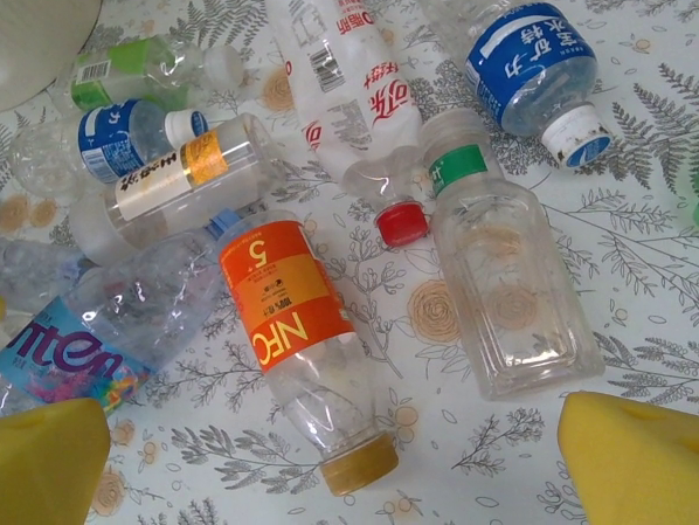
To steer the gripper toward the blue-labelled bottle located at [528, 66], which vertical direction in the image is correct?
up

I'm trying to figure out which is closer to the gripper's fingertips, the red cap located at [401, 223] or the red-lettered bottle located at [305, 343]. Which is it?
the red-lettered bottle

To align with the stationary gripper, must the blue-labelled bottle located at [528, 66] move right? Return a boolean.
false

